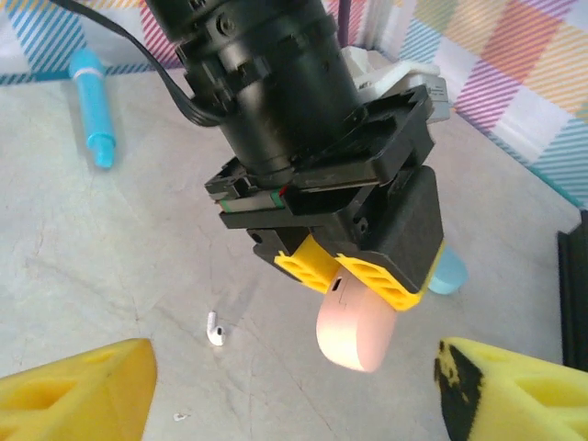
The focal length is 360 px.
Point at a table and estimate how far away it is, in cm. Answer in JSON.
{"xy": [93, 249], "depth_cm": 34.6}
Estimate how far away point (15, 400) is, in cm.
6.7
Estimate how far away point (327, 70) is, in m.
0.126
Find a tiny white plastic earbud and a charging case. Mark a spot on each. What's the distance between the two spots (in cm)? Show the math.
Tiny white plastic earbud: pixel (213, 329), depth ~ 29.6 cm
Charging case: pixel (354, 329), depth ~ 15.4 cm
Difference across the image ~ 9.9 cm
Depth difference = 29.6 - 15.4 = 14.2 cm
Distance = sqrt(difference across the image**2 + depth difference**2) = sqrt(9.9**2 + 14.2**2) = 17.3 cm
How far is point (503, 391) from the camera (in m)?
0.065
